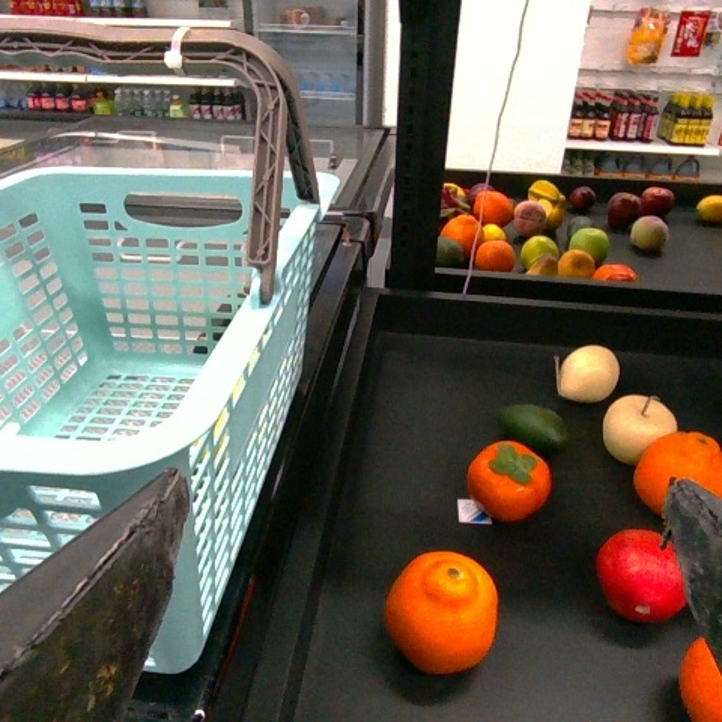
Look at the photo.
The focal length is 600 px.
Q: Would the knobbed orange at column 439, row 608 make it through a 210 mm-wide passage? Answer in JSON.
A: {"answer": true}
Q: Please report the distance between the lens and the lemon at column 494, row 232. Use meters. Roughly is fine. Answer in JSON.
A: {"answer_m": 1.28}
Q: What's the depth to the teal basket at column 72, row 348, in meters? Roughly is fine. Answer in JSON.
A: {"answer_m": 0.55}
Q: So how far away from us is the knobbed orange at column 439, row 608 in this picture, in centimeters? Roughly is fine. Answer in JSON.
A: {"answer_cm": 46}
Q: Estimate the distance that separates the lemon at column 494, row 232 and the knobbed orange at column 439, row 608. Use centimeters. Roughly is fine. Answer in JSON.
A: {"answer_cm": 97}
